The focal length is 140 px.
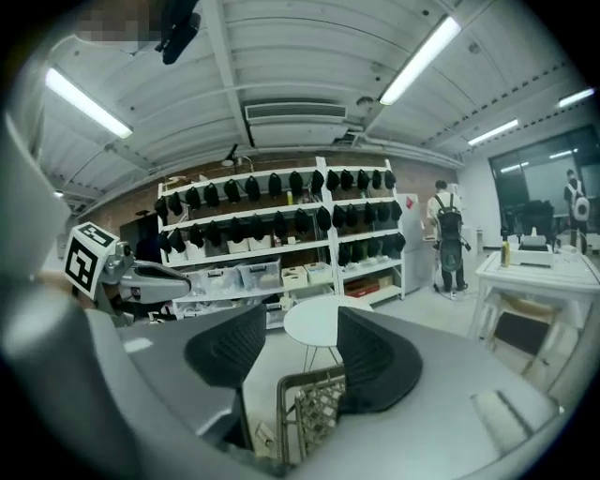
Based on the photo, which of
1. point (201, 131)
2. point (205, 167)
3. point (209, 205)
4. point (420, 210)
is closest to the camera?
point (209, 205)

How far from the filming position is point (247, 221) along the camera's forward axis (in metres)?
1.720

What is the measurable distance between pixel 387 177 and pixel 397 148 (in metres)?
1.226

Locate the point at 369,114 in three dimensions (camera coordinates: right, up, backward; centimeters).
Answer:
(103.6, 191.0, -164.2)

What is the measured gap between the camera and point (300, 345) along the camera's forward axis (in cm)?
126.3

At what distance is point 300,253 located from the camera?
2.140m

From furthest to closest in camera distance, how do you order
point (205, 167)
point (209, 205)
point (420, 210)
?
point (420, 210) → point (205, 167) → point (209, 205)

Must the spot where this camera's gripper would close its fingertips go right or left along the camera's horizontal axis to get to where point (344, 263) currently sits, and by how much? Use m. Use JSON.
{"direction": "right", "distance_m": 0.475}

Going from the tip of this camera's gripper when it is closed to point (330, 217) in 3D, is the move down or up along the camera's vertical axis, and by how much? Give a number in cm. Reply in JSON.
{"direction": "up", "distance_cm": 28.5}

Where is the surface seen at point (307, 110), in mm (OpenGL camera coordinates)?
(53, 1560, -1367)

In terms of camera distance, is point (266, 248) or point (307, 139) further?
point (307, 139)

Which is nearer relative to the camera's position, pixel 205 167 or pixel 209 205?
pixel 209 205

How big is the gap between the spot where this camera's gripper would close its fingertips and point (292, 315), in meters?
0.776

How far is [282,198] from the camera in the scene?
6.820ft

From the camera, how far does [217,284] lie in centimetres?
137.8

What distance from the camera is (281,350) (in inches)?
47.81

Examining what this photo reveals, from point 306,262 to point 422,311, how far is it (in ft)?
5.643

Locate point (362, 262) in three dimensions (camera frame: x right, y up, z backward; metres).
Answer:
(0.777, -0.307, -1.747)

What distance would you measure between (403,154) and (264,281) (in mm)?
3326

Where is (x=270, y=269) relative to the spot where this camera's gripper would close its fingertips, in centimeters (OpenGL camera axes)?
(-31.8, -26.1, -128.2)

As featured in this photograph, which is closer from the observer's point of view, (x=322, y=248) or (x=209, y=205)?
(x=209, y=205)

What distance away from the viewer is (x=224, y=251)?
145.8 cm

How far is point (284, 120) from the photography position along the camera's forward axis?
1.509m

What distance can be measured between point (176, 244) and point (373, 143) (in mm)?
3175

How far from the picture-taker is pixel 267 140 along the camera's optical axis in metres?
1.781

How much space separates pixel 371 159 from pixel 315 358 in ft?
10.243

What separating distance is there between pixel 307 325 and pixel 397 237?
62.50 inches
